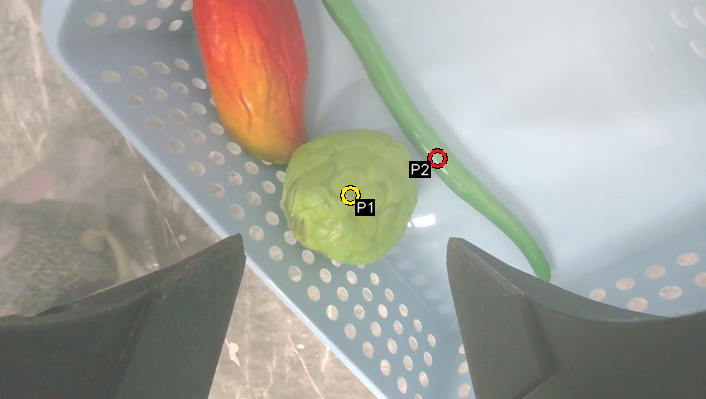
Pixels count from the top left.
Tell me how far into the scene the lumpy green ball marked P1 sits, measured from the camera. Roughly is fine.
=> Its depth is about 17 cm.
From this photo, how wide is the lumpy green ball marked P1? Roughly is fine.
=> 7 cm or so.
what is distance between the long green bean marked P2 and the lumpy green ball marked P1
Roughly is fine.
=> ~6 cm
